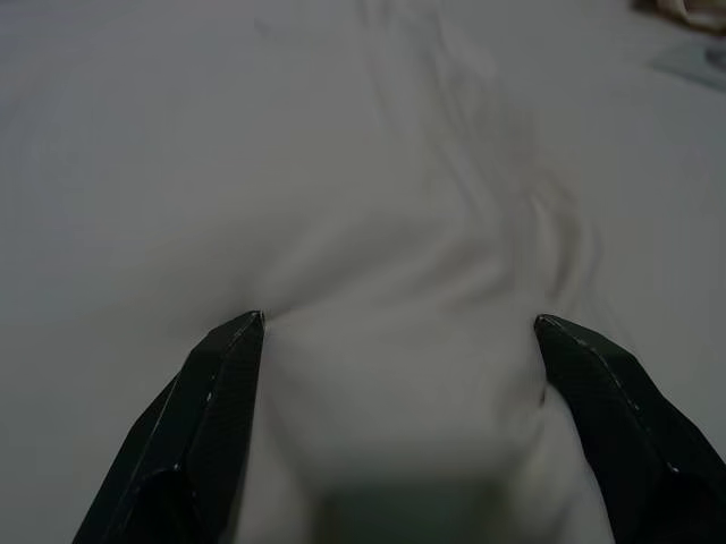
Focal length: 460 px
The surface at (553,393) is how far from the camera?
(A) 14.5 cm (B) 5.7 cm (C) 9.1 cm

C

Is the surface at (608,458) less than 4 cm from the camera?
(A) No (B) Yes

A

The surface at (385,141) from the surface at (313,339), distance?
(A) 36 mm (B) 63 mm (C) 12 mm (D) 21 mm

B

